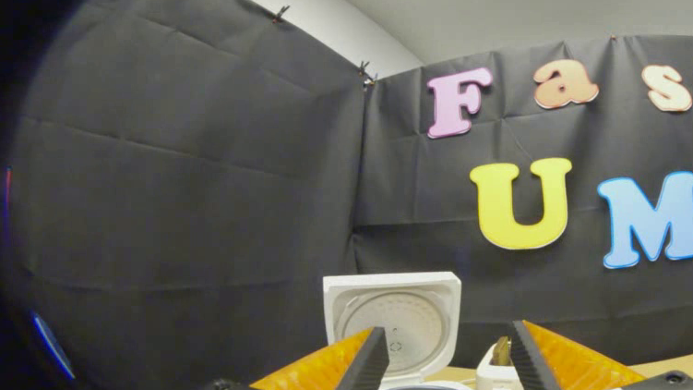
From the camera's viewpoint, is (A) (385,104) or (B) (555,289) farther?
(A) (385,104)

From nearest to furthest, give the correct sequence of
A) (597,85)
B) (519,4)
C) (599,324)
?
(599,324) → (597,85) → (519,4)

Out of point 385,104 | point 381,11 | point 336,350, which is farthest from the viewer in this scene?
point 381,11

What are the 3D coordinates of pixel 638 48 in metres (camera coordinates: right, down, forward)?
(1.051, -0.701, 0.573)

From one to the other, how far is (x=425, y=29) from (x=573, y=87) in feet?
7.68

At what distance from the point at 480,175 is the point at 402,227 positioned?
1.255 feet

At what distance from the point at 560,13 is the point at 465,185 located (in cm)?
230.7

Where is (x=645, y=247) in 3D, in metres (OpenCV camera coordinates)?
(0.852, 0.182, 0.512)

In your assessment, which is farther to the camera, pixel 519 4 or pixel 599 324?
pixel 519 4

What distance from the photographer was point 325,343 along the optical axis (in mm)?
1041

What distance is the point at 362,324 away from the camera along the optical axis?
0.50m

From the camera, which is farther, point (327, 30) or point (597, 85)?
point (327, 30)

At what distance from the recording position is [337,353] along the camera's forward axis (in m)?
0.12

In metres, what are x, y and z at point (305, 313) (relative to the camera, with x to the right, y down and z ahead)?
(-0.182, 0.495, 1.031)

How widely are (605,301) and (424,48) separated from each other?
3252 millimetres

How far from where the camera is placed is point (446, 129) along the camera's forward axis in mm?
1149

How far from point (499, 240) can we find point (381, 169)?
2.110 feet

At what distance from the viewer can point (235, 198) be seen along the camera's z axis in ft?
3.08

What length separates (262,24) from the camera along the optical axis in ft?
3.46

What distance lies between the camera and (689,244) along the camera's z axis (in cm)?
39.0

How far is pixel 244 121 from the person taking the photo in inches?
39.06

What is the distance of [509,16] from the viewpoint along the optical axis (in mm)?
1941

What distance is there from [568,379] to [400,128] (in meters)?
1.33
